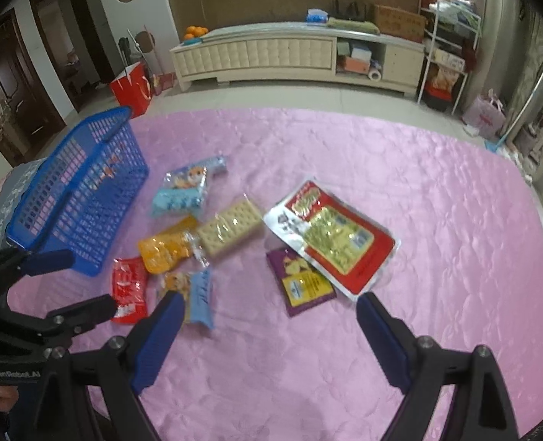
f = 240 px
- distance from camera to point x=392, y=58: 107.1 centimetres
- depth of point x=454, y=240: 25.1 centimetres
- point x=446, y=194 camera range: 29.4 centimetres
